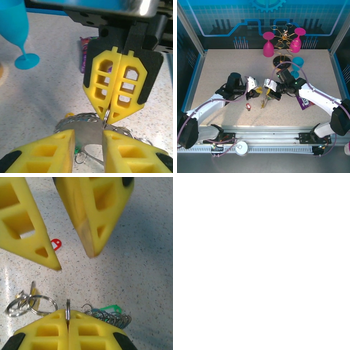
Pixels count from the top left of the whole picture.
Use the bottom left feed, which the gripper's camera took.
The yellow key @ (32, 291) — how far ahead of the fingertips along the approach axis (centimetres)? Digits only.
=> 14.0
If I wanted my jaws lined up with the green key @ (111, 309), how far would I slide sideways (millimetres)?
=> right: 75
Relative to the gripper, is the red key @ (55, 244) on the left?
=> yes
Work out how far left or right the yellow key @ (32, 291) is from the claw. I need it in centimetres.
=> left: 6.3
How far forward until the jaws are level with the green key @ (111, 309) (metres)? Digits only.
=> 0.115
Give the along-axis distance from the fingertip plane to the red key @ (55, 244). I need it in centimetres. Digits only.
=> 20.6
